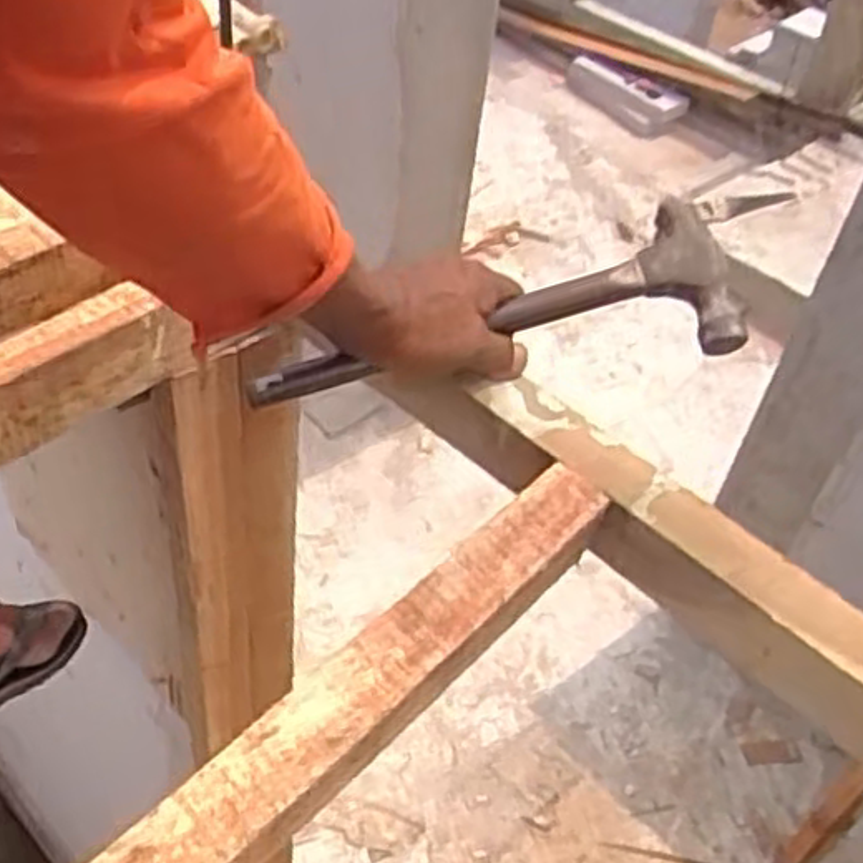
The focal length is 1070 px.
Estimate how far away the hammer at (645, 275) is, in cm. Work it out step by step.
Opposite edges: (251, 385), (747, 331)
Physical span across the view ≈ 29.0 cm
Apparent span = √((747 - 251)² + (385 - 331)²) = 499 px
Distance = focal length · physical span / apparent span = 1070 · 29.0 / 499 = 62.2 cm
